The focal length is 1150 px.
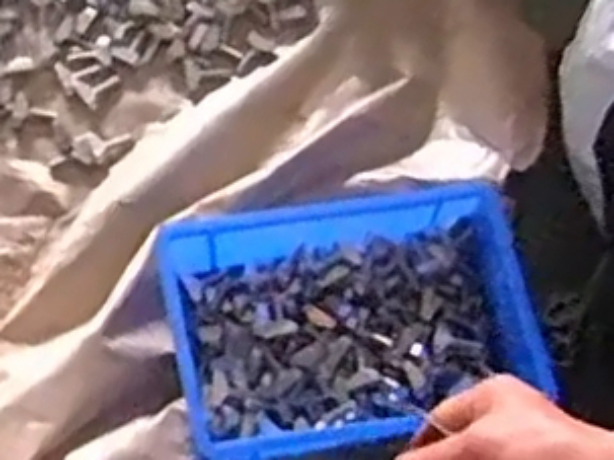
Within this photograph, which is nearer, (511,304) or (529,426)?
(529,426)

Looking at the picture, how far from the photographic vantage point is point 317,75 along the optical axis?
0.95m

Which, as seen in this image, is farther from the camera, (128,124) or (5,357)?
(128,124)

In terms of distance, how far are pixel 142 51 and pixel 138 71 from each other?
18 mm

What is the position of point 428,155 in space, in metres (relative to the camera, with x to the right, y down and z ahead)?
(0.094, -0.058, 0.907)

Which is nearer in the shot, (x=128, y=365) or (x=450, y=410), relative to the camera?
(x=450, y=410)

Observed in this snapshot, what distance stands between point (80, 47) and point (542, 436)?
0.55 m

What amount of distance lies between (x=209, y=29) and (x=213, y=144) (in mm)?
101

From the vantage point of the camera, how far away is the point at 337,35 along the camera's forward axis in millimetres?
960

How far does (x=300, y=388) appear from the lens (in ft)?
2.73

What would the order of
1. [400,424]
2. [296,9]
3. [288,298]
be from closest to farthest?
[400,424] → [288,298] → [296,9]

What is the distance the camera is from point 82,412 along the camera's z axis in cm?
78.3

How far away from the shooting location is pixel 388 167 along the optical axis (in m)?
0.90

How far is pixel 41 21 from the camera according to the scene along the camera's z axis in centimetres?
94.5

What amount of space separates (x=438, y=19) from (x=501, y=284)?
0.24m

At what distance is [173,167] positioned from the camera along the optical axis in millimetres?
911

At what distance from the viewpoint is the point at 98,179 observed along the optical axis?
3.003ft

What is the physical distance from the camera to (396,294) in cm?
85.4

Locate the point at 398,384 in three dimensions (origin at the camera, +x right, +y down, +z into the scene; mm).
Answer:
(65, 111, 832)

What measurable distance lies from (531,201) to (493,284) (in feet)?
0.22

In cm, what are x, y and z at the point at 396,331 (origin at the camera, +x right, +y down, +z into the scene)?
(6.5, 7.4, 84.1)

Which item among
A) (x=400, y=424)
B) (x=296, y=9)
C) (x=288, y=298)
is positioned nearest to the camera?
(x=400, y=424)

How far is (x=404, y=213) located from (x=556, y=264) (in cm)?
11.4
